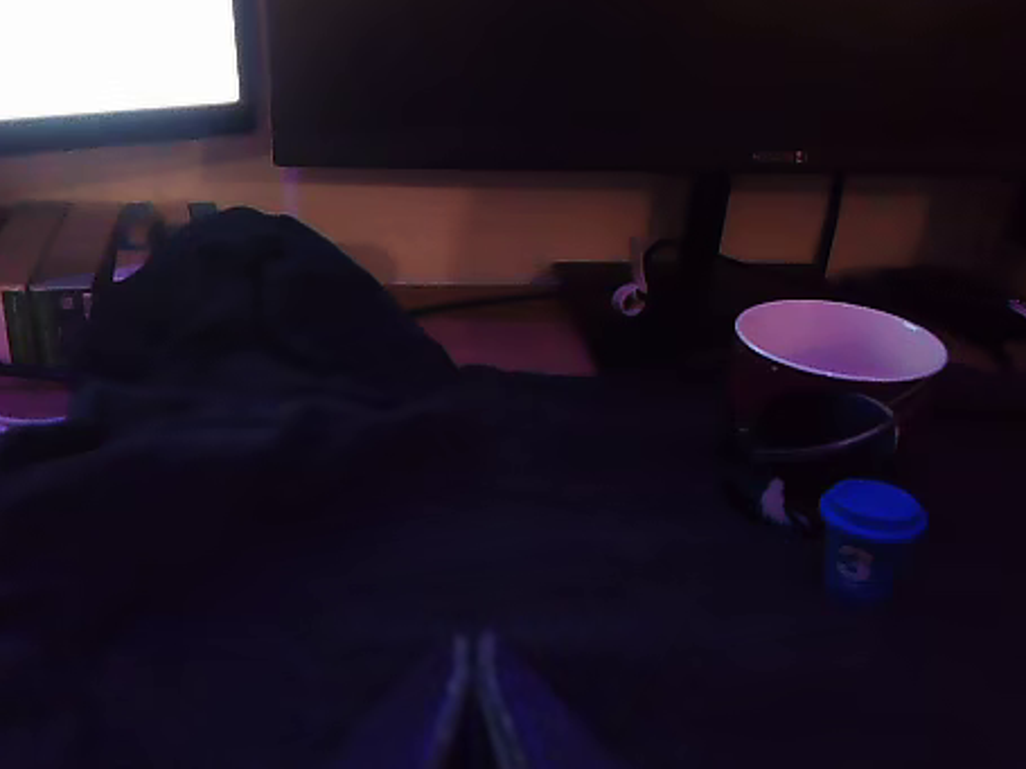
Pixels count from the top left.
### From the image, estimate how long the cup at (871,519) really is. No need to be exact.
Approximately 44 mm

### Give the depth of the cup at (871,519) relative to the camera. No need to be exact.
Approximately 364 mm

